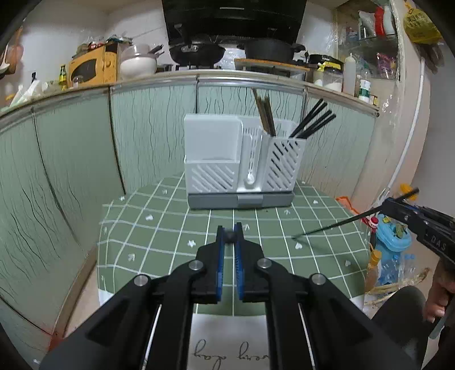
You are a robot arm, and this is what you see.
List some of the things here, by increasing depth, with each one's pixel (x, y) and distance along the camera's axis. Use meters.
1. wooden chopstick: [268, 108], 0.256 m
2. wooden chopstick: [263, 116], 0.276 m
3. white plastic utensil holder: [224, 154], 0.330 m
4. clear plastic bottle: [349, 71], 0.570 m
5. black cooking pot: [199, 50], 0.678 m
6. black cooking pot: [272, 49], 0.683 m

